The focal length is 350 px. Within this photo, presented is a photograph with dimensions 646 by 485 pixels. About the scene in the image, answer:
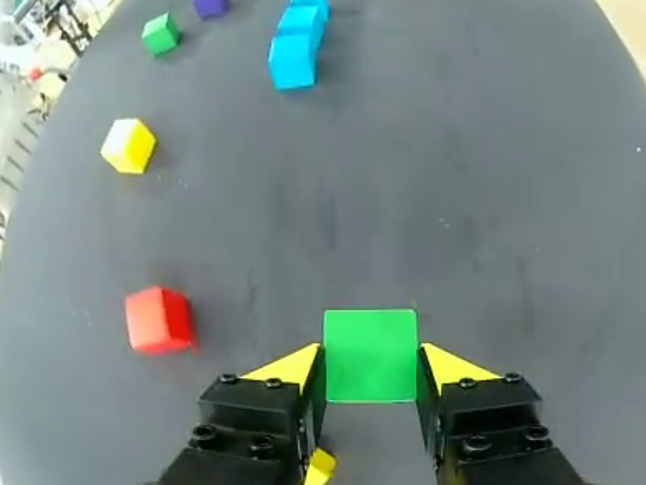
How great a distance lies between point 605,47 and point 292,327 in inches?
14.86

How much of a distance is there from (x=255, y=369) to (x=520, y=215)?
184mm

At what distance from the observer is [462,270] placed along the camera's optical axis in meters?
0.189

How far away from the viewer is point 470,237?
19.4 cm

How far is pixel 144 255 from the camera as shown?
0.231 metres

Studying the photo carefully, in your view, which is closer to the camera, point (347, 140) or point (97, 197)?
point (347, 140)

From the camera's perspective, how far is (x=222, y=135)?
0.252 m

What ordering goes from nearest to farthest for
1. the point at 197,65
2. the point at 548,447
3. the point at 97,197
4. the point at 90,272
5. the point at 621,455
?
the point at 548,447
the point at 621,455
the point at 90,272
the point at 97,197
the point at 197,65

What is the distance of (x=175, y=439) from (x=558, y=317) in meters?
0.247

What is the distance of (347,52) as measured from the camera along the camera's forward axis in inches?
10.27

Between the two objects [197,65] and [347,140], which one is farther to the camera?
[197,65]

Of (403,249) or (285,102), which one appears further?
(285,102)

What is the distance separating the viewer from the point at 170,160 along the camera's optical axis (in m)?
0.255

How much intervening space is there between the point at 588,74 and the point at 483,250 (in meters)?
0.205

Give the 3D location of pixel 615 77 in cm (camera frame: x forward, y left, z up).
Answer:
(21.1, -25.9, 15.0)

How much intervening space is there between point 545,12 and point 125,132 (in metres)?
0.406

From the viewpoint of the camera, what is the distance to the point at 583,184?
0.620ft

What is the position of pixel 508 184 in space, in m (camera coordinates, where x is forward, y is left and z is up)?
(0.200, -0.117, 0.037)

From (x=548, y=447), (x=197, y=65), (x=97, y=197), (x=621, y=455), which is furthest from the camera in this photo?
(x=197, y=65)

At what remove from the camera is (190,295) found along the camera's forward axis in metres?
0.215

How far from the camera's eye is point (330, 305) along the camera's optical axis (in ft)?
0.647

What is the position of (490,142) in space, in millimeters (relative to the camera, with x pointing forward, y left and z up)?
(211, -111, 68)

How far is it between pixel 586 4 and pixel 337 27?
0.297 metres
